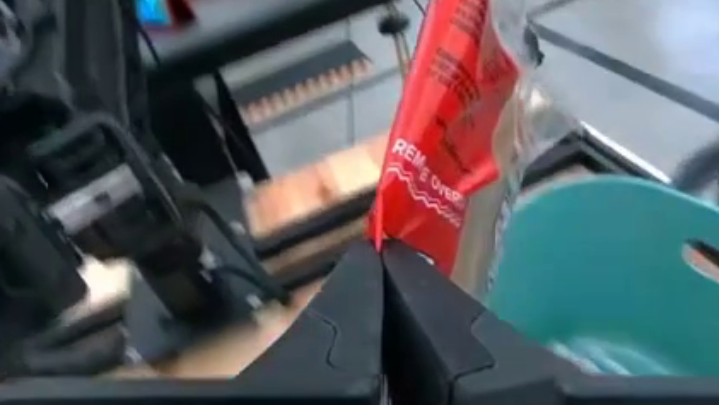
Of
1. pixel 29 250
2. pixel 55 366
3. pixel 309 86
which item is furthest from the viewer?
pixel 309 86

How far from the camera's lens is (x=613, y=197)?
0.308 meters

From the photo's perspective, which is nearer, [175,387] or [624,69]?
[175,387]

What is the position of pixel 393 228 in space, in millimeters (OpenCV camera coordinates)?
(6, 5, 106)

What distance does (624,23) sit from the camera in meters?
2.389

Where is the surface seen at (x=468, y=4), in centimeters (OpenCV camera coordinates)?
(2.1, -3.8, 10.6)

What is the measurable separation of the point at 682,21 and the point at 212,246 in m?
2.430

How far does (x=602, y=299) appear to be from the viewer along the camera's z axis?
0.344 metres

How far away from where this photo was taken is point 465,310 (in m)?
0.076

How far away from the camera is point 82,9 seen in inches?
14.57

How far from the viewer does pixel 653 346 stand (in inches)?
13.30

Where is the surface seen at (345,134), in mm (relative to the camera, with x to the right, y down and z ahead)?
(-61, -288, 2293)

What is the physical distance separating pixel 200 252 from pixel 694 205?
0.342 meters

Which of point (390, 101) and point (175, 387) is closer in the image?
point (175, 387)

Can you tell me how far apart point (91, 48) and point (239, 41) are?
1.055 ft

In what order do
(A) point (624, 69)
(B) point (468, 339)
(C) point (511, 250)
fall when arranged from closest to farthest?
(B) point (468, 339), (C) point (511, 250), (A) point (624, 69)

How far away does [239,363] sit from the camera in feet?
1.443

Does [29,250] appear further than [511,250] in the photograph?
No

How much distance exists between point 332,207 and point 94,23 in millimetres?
260

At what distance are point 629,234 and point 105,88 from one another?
0.345 metres

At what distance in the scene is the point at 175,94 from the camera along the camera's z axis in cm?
69.5

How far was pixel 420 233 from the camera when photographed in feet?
0.360

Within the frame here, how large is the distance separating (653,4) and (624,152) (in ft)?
7.828
